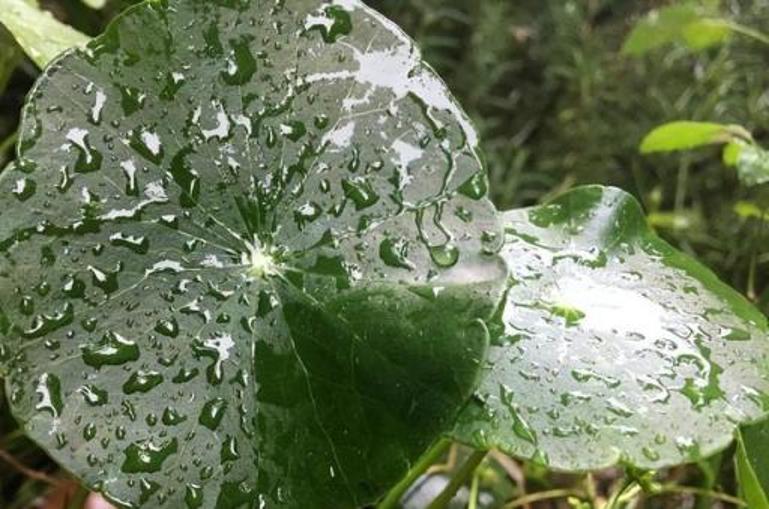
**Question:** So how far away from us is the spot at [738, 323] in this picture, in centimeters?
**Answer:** 22.6

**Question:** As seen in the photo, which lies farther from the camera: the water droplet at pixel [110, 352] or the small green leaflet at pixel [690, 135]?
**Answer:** small green leaflet

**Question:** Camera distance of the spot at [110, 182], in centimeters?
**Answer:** 20.9

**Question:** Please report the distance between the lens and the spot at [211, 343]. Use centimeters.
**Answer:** 20.7

